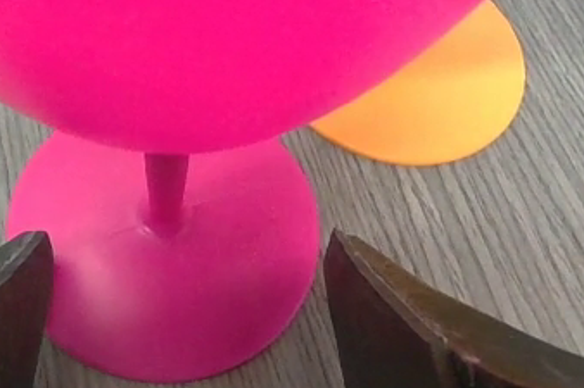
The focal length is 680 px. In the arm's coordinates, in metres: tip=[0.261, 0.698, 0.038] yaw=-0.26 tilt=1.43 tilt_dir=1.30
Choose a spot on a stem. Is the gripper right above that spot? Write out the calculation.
Stem: at (165, 171)
Going straight down, the gripper lands at: (183, 264)
Gap right in the picture ≈ -0.006 m
Gap up in the picture ≈ 0.006 m
Picture right, in the arm's axes = (cos(yaw), sin(yaw)) = (cos(-0.26), sin(-0.26)) = (0.966, -0.257)
Picture up, in the arm's axes = (-sin(yaw), cos(yaw)) = (0.257, 0.966)
Move = gap right * picture right + gap up * picture up = -0.006 * (0.966, -0.257) + 0.006 * (0.257, 0.966) = (-0.004, 0.007) m
Target = tip + move = (0.261, 0.698) + (-0.004, 0.007) = (0.257, 0.705) m
Distance to move = sqrt((-0.004)^2 + 0.007^2) = 0.008 m
Lined up (within 0.02 m)? 0.008 < 0.02, so yes
